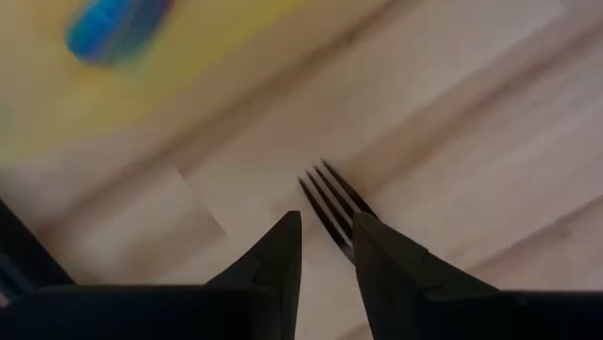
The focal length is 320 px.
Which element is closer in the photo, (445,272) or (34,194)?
(445,272)

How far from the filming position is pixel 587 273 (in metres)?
0.176

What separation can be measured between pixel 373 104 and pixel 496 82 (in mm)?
62

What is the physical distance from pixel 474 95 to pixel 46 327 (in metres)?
0.178

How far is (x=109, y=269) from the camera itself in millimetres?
191

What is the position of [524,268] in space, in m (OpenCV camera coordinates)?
(0.125, 0.055, 0.177)

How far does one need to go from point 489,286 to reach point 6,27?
0.235 meters

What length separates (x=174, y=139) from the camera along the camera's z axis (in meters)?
0.173

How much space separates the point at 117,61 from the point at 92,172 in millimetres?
63

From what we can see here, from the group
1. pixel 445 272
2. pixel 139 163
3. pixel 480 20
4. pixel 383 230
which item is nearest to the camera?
pixel 445 272

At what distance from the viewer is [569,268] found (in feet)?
0.576

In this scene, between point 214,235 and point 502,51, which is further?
point 214,235

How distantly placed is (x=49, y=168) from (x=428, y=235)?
0.215 m

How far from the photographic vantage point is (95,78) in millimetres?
168

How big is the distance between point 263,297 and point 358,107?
137 millimetres

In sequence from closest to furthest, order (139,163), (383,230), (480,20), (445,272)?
(445,272)
(383,230)
(480,20)
(139,163)

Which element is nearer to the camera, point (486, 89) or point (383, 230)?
point (383, 230)

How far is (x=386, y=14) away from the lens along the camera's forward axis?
0.154m

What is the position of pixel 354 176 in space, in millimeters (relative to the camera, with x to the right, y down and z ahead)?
(28, 3, 171)

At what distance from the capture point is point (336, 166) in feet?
0.561

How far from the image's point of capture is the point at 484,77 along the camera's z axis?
0.517 ft

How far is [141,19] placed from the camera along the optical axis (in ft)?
0.526

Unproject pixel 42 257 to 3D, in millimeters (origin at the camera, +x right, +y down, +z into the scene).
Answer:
(-150, 51, 185)
